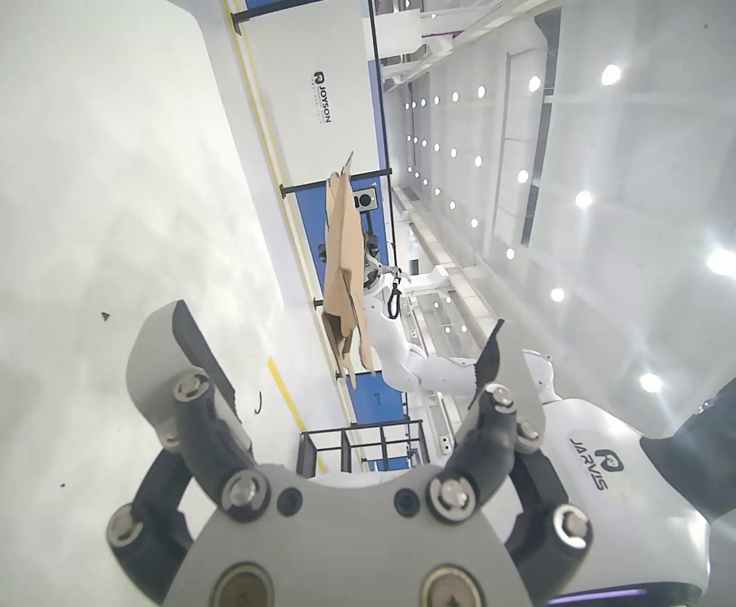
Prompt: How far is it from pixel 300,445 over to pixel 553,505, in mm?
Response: 2715 mm

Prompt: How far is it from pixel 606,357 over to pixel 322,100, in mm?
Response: 4916 mm

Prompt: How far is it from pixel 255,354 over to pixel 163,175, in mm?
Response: 327 mm

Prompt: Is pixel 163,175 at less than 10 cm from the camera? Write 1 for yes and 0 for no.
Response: 0

